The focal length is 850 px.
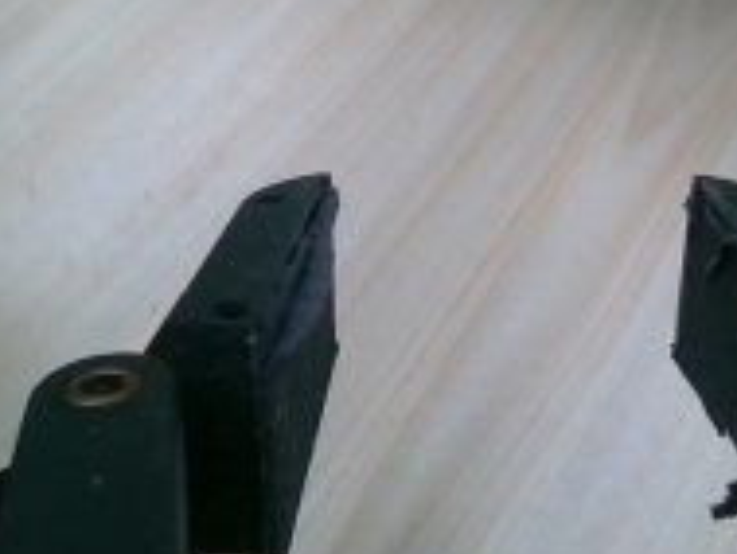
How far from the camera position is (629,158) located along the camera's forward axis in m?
0.217

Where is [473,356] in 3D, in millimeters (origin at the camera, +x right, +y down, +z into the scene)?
(24, 18, 190)

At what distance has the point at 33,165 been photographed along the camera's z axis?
8.07 inches

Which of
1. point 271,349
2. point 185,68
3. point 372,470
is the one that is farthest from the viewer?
point 185,68

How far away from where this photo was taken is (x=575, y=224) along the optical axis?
0.207m

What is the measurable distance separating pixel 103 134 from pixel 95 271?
0.122 feet

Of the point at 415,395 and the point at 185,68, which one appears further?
the point at 185,68

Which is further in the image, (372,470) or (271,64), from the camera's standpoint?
(271,64)

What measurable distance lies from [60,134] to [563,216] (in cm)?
12.5

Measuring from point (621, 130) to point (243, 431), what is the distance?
0.566ft

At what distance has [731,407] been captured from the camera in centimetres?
9.2

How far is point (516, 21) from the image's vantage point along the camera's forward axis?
23.6 centimetres

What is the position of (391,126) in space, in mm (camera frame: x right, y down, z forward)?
(6, -39, 216)

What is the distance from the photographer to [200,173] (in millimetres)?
207

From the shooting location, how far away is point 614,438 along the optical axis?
18.4cm

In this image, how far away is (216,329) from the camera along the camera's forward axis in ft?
0.245

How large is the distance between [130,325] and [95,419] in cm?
12.4

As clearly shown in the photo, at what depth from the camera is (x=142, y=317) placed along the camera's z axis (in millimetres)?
190

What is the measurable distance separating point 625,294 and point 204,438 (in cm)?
14.4

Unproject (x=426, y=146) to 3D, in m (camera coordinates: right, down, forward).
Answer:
(0.015, -0.034, 0.215)

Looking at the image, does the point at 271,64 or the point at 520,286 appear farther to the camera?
the point at 271,64

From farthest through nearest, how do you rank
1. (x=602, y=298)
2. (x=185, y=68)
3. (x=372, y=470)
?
(x=185, y=68) → (x=602, y=298) → (x=372, y=470)

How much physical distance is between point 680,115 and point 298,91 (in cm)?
10.4
